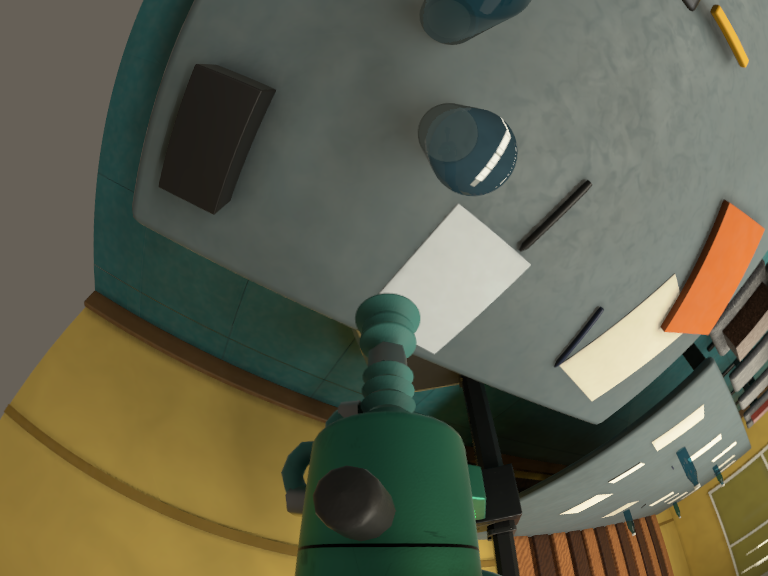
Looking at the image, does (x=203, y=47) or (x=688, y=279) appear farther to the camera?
(x=688, y=279)

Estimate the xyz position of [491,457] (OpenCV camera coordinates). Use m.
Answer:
(0.341, 0.538, 0.904)

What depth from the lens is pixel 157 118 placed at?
320 mm

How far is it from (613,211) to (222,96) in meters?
0.528

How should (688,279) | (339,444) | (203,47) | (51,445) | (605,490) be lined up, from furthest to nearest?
(605,490), (51,445), (688,279), (203,47), (339,444)

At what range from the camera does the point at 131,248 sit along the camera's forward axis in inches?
48.34

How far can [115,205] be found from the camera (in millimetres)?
1100

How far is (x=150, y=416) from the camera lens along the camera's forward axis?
1.196 m

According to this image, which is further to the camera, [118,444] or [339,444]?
[118,444]

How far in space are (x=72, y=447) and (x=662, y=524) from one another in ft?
20.182

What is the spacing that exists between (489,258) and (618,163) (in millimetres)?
239

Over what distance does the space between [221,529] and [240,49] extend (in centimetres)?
158.5

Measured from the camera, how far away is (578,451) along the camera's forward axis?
2.342 m

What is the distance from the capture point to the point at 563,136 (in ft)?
1.109

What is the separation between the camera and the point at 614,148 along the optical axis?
33.8cm

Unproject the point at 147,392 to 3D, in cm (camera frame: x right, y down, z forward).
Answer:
(-117.2, 51.8, 126.8)

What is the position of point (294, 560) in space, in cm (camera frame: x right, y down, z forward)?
(-40.0, 121.8, 106.7)

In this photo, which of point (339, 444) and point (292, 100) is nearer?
point (339, 444)

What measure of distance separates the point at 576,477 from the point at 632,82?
129.0cm

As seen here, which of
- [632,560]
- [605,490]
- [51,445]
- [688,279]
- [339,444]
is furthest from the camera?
[632,560]

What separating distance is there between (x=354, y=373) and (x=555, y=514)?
1.383 m

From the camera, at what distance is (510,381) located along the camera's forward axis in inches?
23.43

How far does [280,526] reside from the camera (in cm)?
116.9
